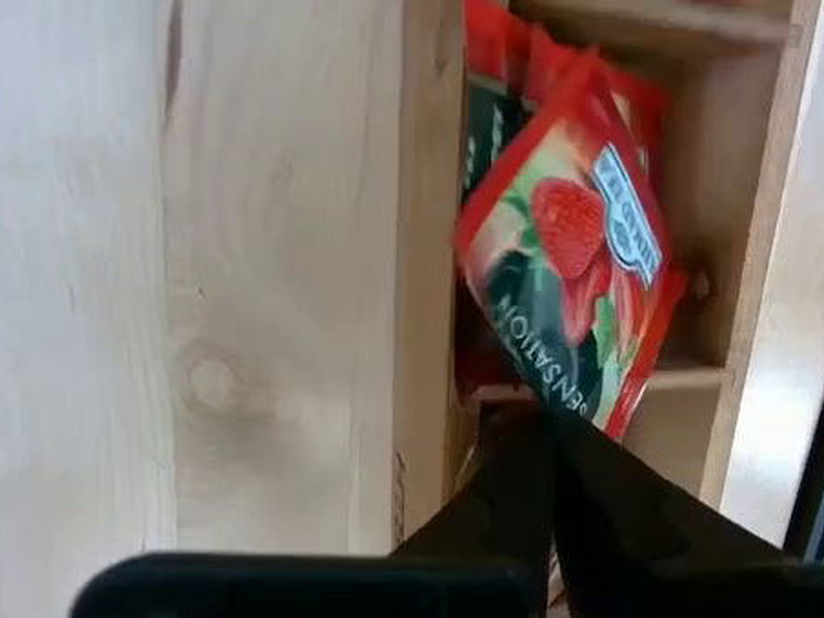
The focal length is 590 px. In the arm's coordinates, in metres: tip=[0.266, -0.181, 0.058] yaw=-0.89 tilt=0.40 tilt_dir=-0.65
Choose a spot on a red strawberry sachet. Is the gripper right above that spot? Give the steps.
Red strawberry sachet: pixel (564, 273)
Where the gripper would land: (424, 345)
Gap right in the picture ≈ 0.005 m
Gap up in the picture ≈ 0.030 m
Picture right, in the arm's axes = (cos(yaw), sin(yaw)) = (cos(-0.89), sin(-0.89)) = (0.629, -0.777)
Picture up, in the arm's axes = (-sin(yaw), cos(yaw)) = (0.777, 0.629)
Move = gap right · picture right + gap up · picture up = 0.005 · (0.629, -0.777) + 0.030 · (0.777, 0.629) = (0.026, 0.015) m
Goal = tip + move = (0.266, -0.181) + (0.026, 0.015) = (0.292, -0.166) m
Length of the move = √(0.026² + 0.015²) = 0.030 m
Lined up (within 0.02 m)? 0.030 ≥ 0.02, so no
